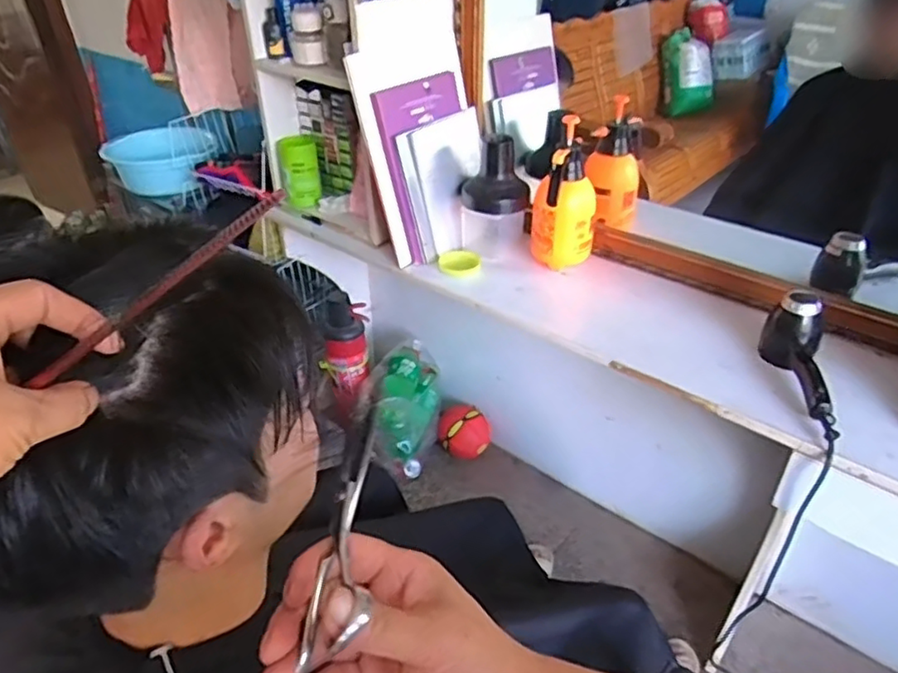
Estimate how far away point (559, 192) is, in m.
1.278
